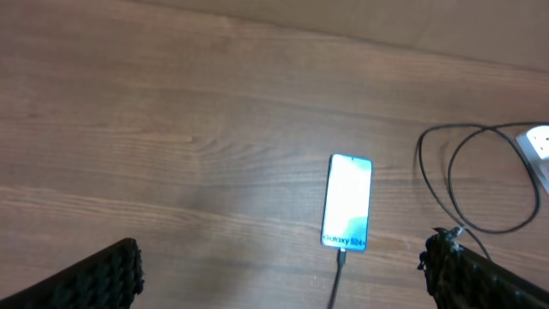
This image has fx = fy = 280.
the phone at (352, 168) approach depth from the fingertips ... 14 in
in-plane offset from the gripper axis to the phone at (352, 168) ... Right by 5 in and down by 6 in
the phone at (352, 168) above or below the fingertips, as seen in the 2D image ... Above
